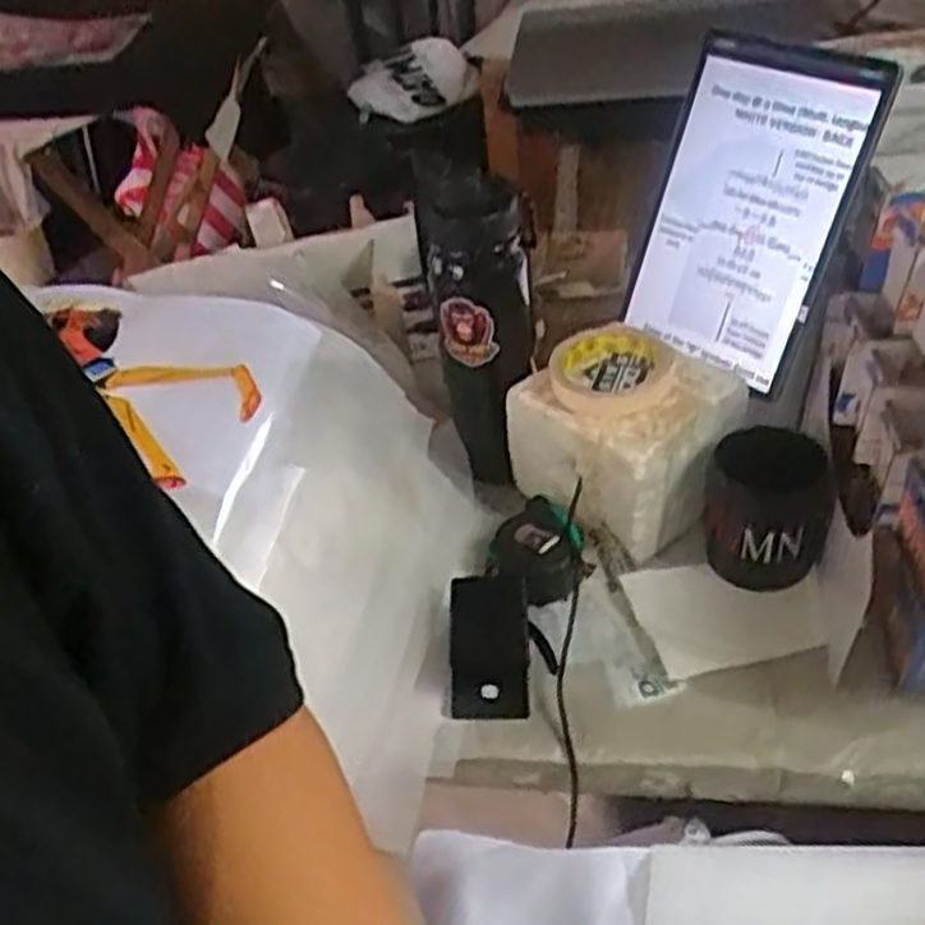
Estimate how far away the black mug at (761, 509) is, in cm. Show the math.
Edge pixels: (769, 425), (769, 591)
Physical size ≈ 12.2 cm
Size in the image = 591 − 425 = 166 px
Focal length ≈ 980 px
Depth = focal length × physical size / size in the image = 980 × 12.2 / 166 = 72.0 cm
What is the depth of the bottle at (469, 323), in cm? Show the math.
Edge pixels: (460, 165), (510, 485)
Physical size ≈ 25.9 cm
Size in the image = √((510 − 460)² + (485 − 165)²) = 324 px
Depth = focal length × physical size / size in the image = 980 × 25.9 / 324 = 78.3 cm
